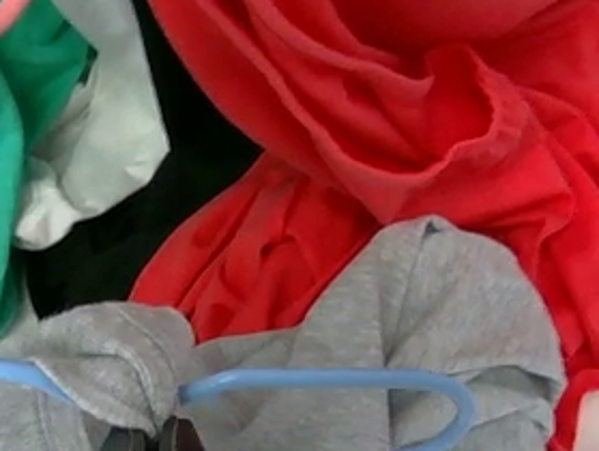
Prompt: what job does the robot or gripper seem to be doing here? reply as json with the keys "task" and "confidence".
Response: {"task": "handling clothes, maybe putting a grey garment on a hanger or taking it off", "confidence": "medium"}

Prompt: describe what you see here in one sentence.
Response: a close-up of a jumble of clothes or fabric in red, grey, green and white, with a light blue hanger lying across the grey part at the bottom.

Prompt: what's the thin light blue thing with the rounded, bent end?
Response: it looks like a plastic clothes hanger.

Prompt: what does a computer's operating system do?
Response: it manages the computer's hardware and lets other programs run on it.

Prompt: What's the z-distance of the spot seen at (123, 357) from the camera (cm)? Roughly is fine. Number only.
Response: 14

